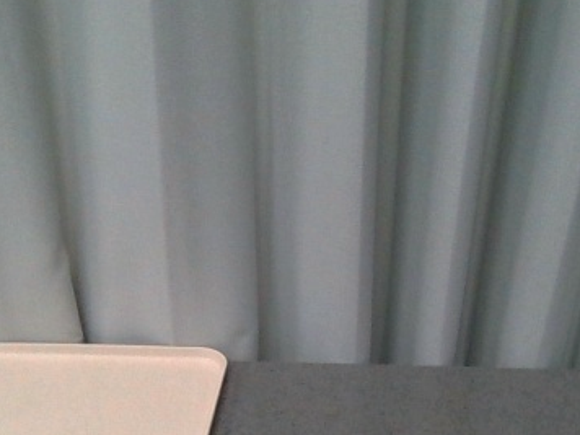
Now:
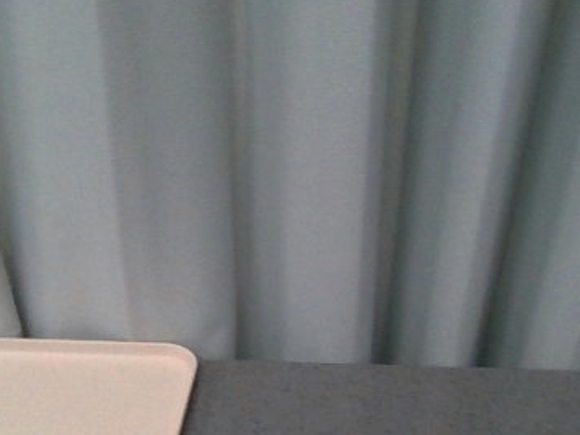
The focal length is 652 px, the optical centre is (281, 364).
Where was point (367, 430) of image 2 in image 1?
[365, 413]
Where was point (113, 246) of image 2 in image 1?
[160, 267]
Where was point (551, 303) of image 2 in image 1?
[518, 312]
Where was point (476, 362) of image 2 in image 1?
[460, 361]
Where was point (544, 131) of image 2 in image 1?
[505, 172]
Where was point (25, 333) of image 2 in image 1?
[85, 339]
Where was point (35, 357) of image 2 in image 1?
[94, 359]
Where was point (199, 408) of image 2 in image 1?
[229, 396]
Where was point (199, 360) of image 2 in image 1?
[228, 361]
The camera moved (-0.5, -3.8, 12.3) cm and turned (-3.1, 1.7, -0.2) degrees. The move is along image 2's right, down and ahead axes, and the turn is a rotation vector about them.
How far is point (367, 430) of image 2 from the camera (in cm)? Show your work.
In image 1: (365, 413)
Lens distortion: small
With the camera's turn undone = (365, 413) rotated by (3.1, -1.7, 0.2) degrees = (345, 378)
Disparity in y = 378 - 430 = -52 px
Pixels from centre = 378 - 364 = 14 px
Depth = (focal length * move down - pixels from centre * move ahead) / disparity = (652 * (-3.8) - 14 * 12.3) / (-52) = (-2477.6 - 172.2) / (-52) = -2649.8 / (-52) = 51.0 cm
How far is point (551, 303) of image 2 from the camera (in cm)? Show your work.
In image 1: (518, 312)
Lens distortion: small
With the camera's turn undone = (518, 312) rotated by (3.1, -1.7, 0.2) degrees = (498, 278)
Disparity in x = 498 - 551 = -53 px
Pixels from centre = 498 - 281 = 217 px
Depth = (focal length * move right - pixels from centre * move ahead) / disparity = (652 * (-0.5) - 217 * 12.3) / (-53) = (-326 - 2669.1) / (-53) = -2995.1 / (-53) = 56.5 cm
